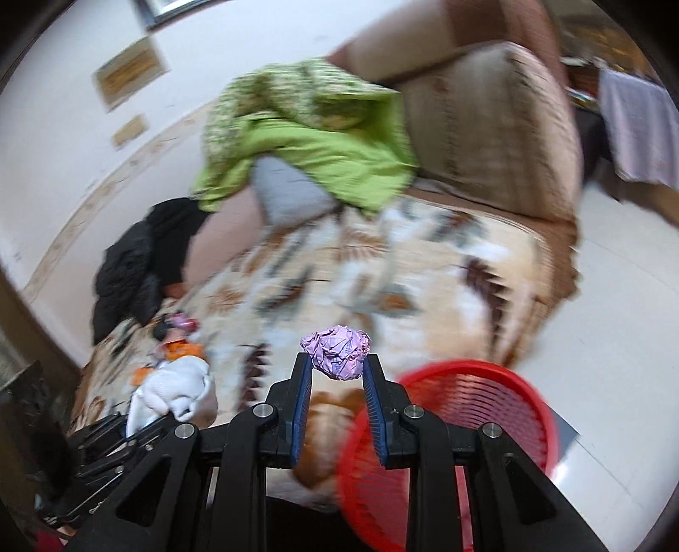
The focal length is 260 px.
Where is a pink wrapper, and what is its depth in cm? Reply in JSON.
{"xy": [338, 351], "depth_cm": 12.3}
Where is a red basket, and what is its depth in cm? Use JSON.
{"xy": [470, 393], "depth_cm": 23.9}
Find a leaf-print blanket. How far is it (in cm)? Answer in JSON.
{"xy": [335, 125], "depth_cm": 68.4}
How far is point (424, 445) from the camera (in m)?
0.06
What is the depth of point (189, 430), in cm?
6.6
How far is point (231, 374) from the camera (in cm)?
39.4
